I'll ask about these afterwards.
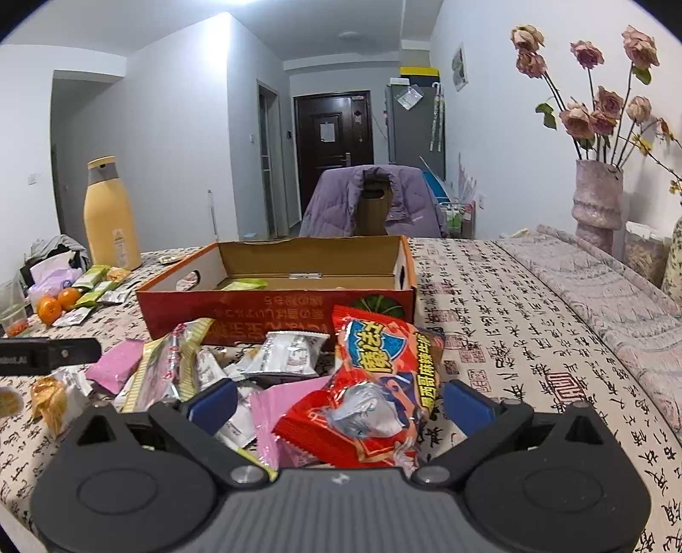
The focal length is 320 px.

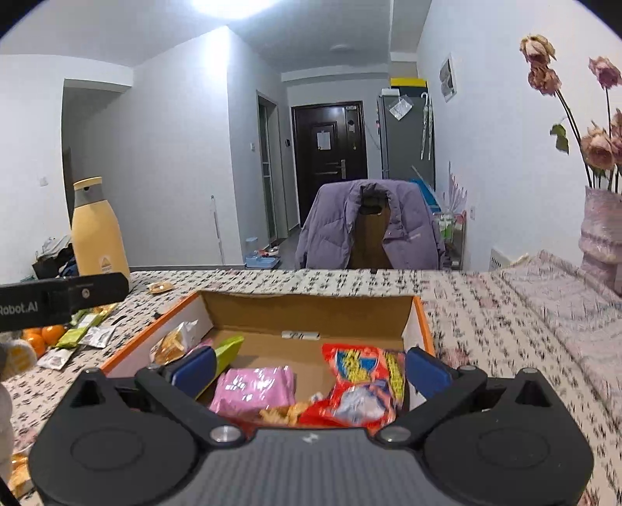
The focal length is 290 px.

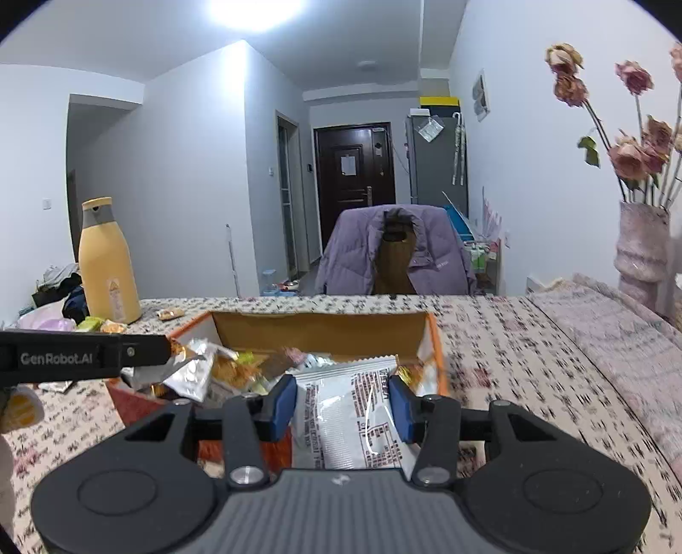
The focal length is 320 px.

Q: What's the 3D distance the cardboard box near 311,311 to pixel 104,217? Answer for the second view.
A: My estimate is 0.55 metres.
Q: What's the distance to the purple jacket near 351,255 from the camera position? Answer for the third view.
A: 1.22 metres or so.
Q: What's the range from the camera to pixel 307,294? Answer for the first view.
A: 0.30 metres.
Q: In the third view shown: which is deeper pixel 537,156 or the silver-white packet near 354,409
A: Probably pixel 537,156.
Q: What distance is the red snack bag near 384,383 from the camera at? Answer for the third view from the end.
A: Somewhere near 0.20 metres.
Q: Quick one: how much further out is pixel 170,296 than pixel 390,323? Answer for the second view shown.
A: It's 0.22 metres farther away.
